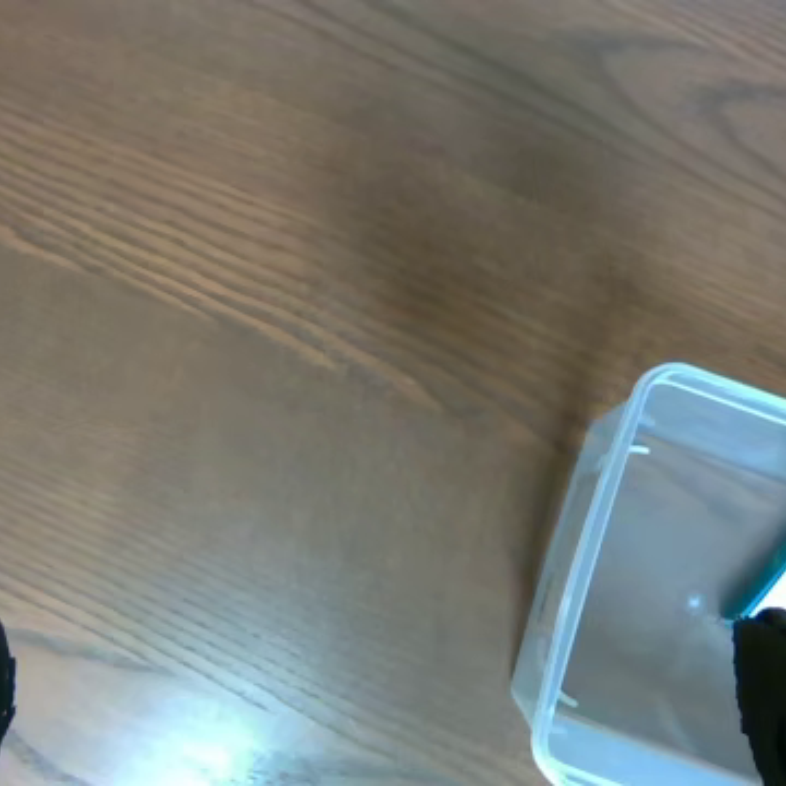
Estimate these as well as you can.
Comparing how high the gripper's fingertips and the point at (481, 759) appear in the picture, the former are higher.
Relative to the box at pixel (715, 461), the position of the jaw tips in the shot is lower.
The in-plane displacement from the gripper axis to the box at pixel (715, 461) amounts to 18.1 cm to the right and 14.1 cm down.
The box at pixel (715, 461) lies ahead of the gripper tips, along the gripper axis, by 27.6 cm.
